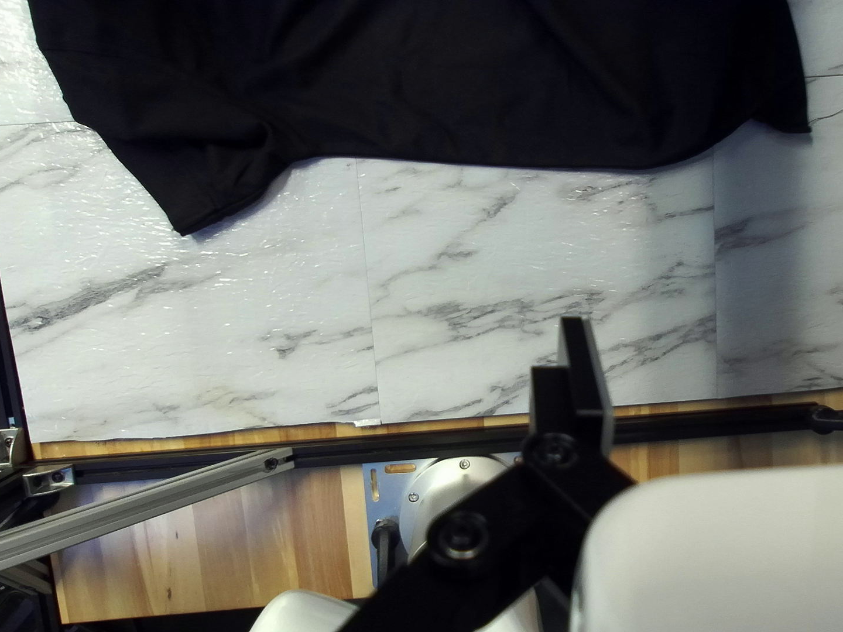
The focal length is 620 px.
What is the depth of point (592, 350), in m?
0.12
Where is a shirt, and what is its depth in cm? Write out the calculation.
Pixel: (482, 82)
Endpoints: (74, 117), (806, 117)
Apparent span = 806 - 74 = 732 px
Real span ~ 60.4 cm
Depth = focal length * real span / apparent span = 620 * 60.4 / 732 = 51.2 cm
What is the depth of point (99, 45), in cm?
48.8
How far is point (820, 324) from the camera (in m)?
0.56
